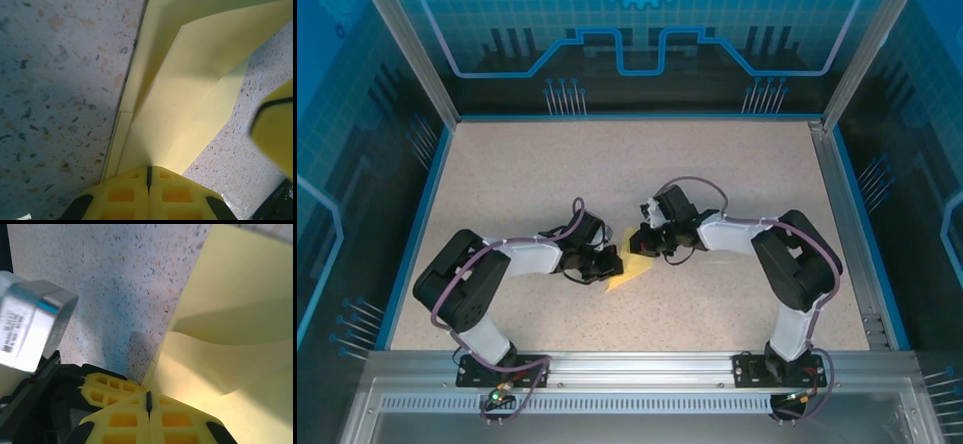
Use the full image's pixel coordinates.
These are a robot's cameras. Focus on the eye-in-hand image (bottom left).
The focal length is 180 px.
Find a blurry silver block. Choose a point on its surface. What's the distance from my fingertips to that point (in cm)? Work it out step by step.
Where the fingertips would meet: at (149, 402), depth ≈ 9.3 cm
Blurry silver block: at (32, 329), depth ≈ 8.2 cm
Ahead = object depth - fingertip depth = 8.2 - 9.3 = -1.1 cm
Right of the fingertips ≈ -5.5 cm
Down from the fingertips ≈ -3.7 cm
Total distance = √(ahead² + right² + down²) = √((-1.1)² + (-5.5)² + (-3.7)²) = 6.7 cm
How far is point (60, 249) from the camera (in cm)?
23.1
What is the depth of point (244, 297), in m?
0.087
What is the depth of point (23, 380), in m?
0.121
